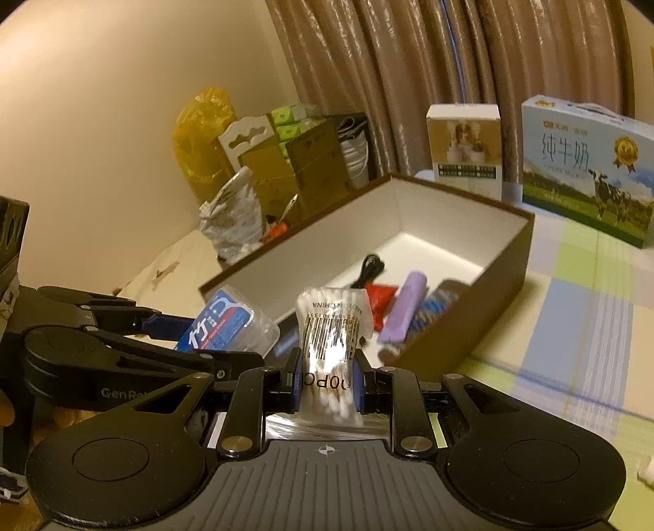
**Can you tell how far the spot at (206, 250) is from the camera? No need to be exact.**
roughly 1337 mm

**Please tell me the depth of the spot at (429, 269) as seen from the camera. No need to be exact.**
roughly 440 mm

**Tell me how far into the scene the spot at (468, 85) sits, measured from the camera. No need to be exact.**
roughly 1029 mm

